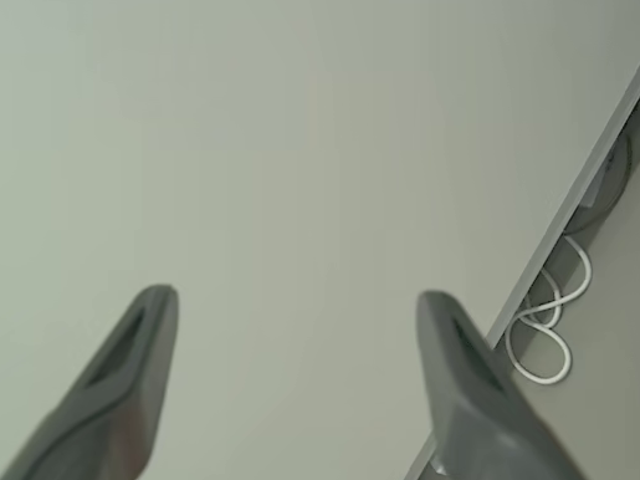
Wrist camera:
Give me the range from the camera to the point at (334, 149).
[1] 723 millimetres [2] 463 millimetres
1
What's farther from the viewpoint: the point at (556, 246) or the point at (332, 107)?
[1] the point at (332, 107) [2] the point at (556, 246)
2
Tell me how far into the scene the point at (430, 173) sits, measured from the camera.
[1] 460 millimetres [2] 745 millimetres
2
